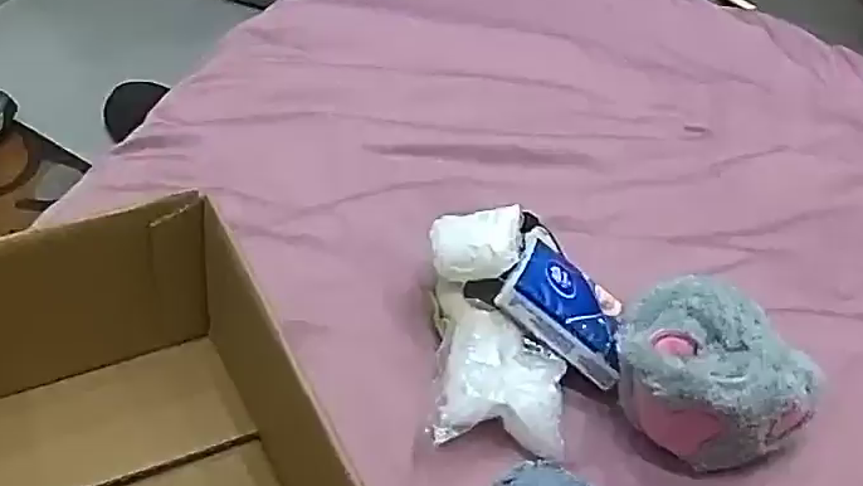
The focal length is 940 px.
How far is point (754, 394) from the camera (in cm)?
39.5
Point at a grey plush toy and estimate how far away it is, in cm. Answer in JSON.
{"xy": [712, 385], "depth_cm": 39.6}
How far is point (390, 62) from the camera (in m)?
0.637
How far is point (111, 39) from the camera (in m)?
1.490
